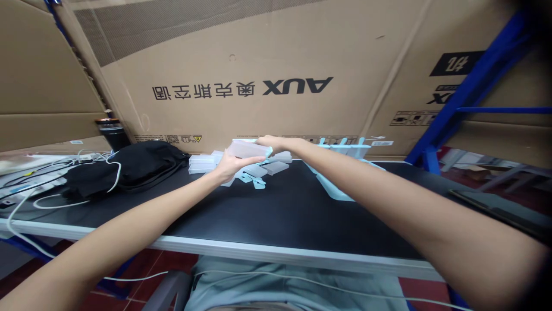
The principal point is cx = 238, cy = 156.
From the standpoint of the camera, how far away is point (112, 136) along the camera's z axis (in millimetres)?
507

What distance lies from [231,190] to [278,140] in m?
0.206

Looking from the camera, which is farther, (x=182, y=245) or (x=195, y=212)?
(x=195, y=212)

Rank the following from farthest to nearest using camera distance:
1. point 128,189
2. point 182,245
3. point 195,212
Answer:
point 128,189
point 195,212
point 182,245

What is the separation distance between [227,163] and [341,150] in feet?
1.375

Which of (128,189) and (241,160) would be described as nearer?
(241,160)

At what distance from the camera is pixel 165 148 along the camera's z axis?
1.675ft

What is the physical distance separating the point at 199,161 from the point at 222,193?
7.63 inches

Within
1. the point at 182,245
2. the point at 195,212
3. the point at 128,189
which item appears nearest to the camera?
the point at 182,245

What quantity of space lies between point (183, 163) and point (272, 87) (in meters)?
0.447

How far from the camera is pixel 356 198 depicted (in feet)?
0.632

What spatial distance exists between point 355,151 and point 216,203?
0.506m

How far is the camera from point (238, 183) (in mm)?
383

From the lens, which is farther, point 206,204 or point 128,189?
point 128,189

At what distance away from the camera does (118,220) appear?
194mm

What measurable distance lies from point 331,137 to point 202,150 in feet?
1.595

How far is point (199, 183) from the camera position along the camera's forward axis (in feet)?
0.904

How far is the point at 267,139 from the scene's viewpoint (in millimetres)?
363

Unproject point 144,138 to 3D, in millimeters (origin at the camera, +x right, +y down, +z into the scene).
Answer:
(-398, -101, 580)

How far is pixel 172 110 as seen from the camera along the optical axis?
1.648 ft

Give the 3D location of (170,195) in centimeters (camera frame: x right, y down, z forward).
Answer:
(-12.2, 9.5, 24.7)

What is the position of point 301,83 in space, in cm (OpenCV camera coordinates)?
(18.6, -28.3, 40.4)

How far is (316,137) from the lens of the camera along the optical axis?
485 millimetres
